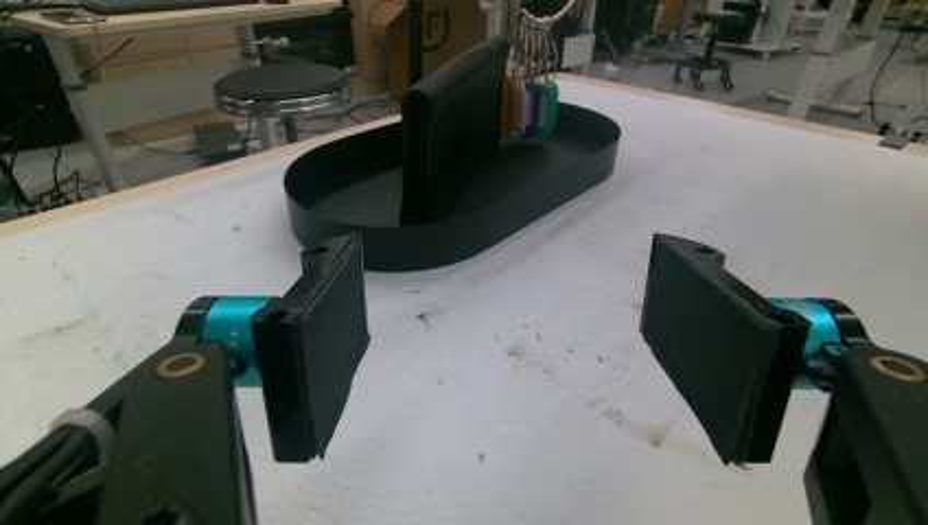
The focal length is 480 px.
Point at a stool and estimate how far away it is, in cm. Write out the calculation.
Position in the image: (279, 90)
Edges: (217, 102), (346, 102)
Apparent size = 346 - 217 = 129 px
True size ≈ 28.0 cm
Distance from the camera = focal length * true size / apparent size = 480 * 28.0 / 129 = 104.2 cm
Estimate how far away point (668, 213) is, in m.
0.339
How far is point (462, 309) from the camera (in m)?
0.247
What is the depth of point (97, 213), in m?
0.328
